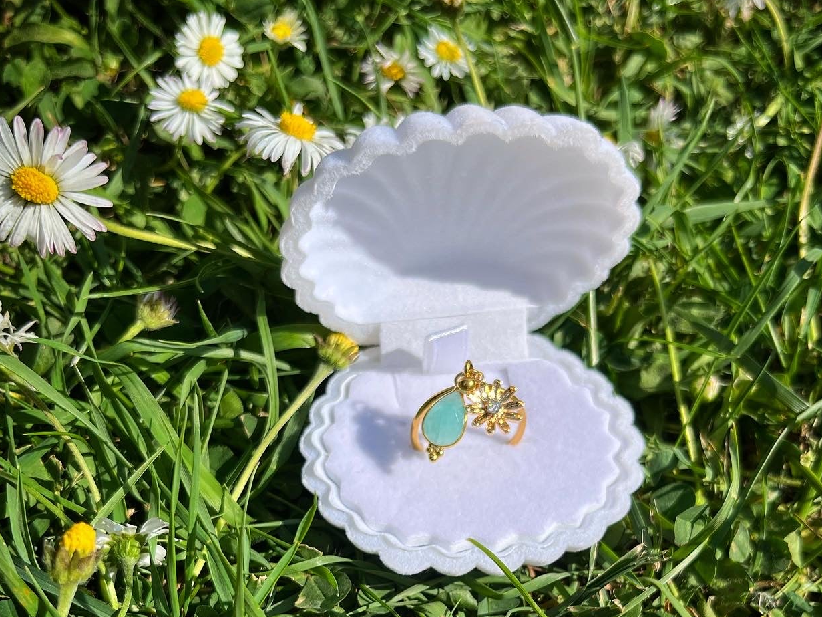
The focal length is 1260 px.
- does the shell-shaped ring box at pixel <451, 301> exceed 100 mm in distance from the camera
- Yes.
- does the ring box lid exceed 100 mm in distance from the camera
- Yes.
- does point <527, 236> exceed 400 mm in distance from the camera
- No.
